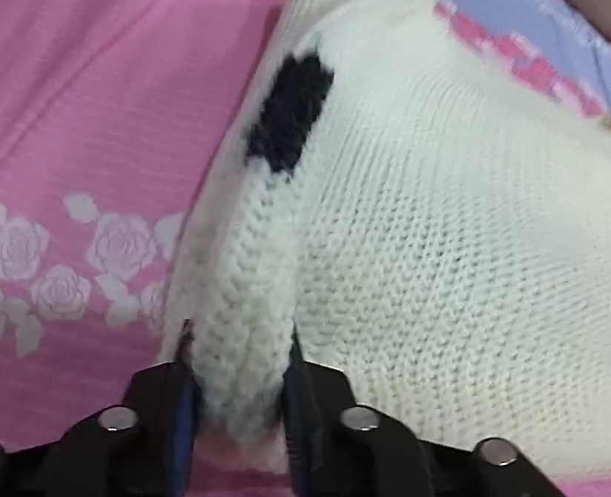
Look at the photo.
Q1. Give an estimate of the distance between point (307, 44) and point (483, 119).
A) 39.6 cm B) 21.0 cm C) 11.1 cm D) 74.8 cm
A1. C)

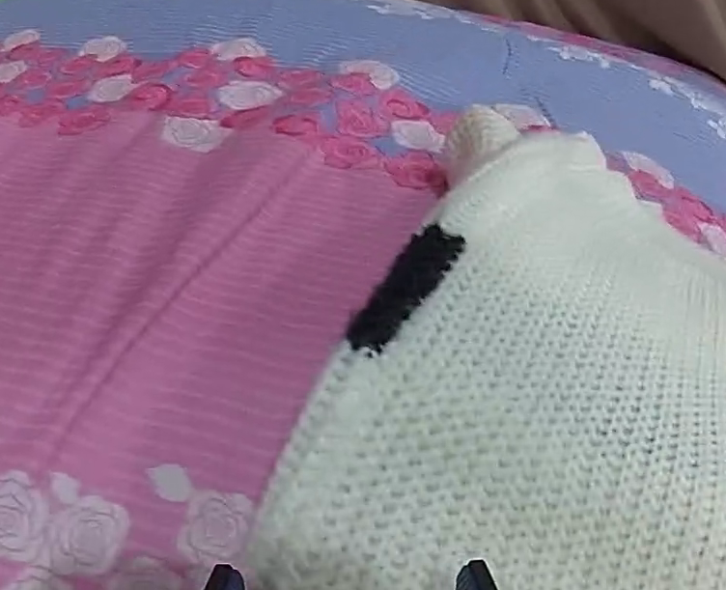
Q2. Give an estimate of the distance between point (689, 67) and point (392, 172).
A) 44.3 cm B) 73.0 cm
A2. A)

